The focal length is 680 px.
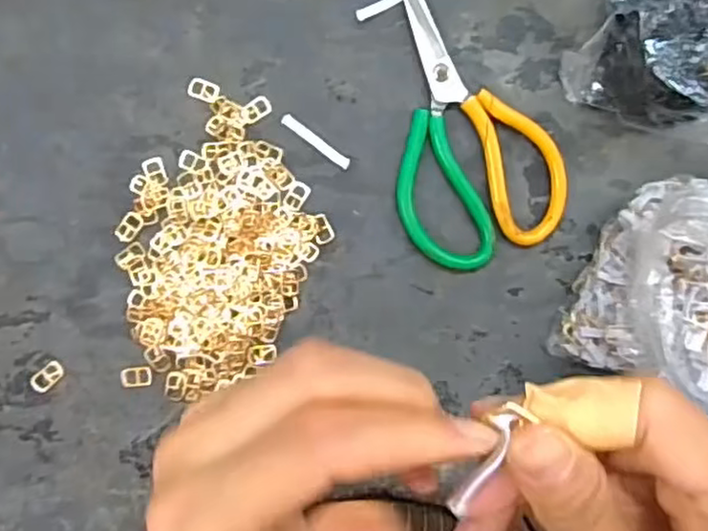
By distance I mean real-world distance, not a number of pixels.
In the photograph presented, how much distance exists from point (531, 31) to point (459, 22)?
0.049 m

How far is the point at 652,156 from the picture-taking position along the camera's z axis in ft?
1.451

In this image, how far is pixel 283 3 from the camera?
411 mm

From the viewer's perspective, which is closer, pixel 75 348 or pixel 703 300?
pixel 703 300

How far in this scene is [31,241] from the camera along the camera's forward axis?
417mm

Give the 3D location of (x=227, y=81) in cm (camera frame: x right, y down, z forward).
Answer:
(-7.8, -11.5, 41.5)

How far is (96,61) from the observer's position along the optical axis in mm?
407

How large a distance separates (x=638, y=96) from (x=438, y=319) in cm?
18.5

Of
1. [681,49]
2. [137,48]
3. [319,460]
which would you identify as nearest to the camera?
[319,460]

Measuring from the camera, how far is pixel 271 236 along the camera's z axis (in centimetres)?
42.8

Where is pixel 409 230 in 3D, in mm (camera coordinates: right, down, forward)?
(35, -23, 434)

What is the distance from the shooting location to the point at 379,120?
0.427 m

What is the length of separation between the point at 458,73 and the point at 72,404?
0.315 metres

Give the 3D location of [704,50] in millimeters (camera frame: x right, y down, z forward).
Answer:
(196, -120, 367)

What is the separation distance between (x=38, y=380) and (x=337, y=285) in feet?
0.623

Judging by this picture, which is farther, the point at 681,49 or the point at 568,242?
the point at 568,242

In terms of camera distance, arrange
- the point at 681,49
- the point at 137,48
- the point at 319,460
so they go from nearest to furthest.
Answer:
the point at 319,460
the point at 681,49
the point at 137,48

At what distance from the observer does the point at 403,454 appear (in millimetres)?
169

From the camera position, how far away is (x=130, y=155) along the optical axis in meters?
0.418

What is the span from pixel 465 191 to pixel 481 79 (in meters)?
0.073

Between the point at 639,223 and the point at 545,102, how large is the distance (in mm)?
98

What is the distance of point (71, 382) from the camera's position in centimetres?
43.4
